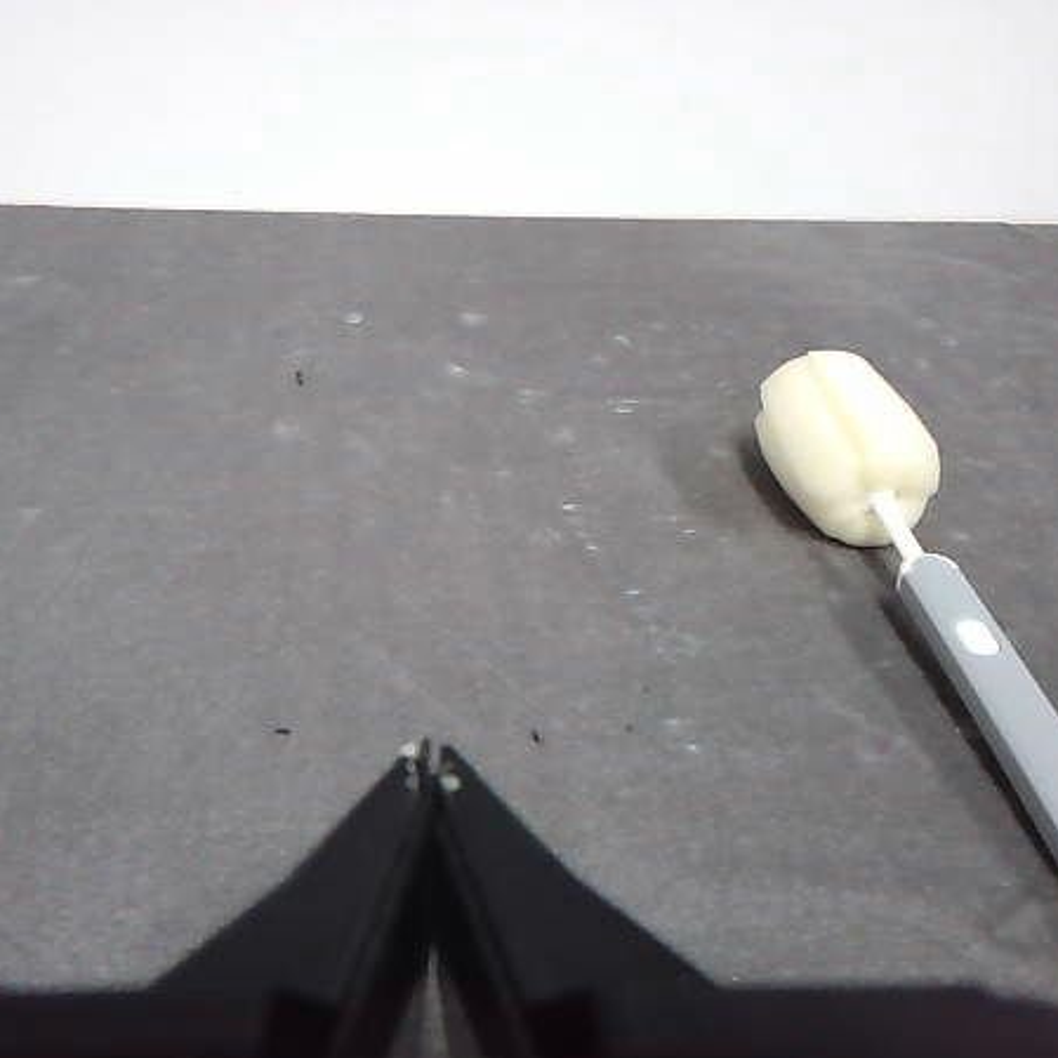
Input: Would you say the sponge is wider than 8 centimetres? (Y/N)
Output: N.
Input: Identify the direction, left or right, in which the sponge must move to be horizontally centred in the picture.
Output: Left.
